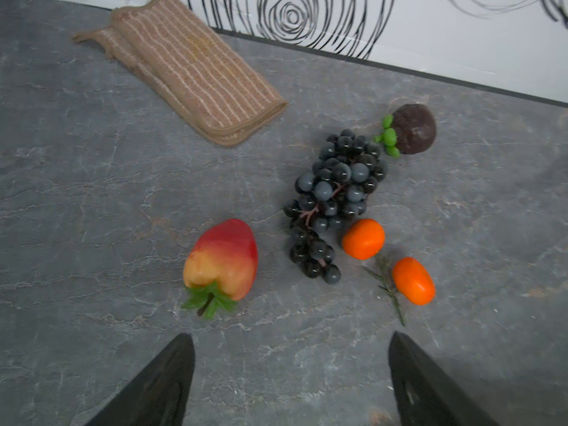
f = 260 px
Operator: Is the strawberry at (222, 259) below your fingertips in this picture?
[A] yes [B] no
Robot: B
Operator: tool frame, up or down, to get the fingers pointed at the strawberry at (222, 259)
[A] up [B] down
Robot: B
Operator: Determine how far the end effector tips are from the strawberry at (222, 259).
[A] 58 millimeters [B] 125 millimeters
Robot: B
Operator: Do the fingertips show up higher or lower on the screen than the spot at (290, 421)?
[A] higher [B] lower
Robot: A
